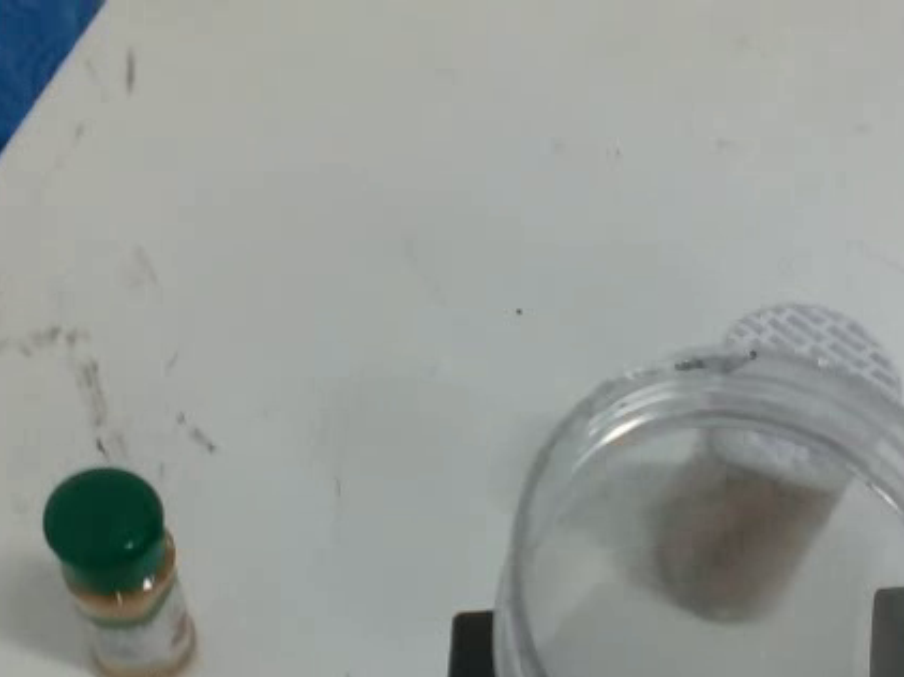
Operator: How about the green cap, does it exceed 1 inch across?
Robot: yes
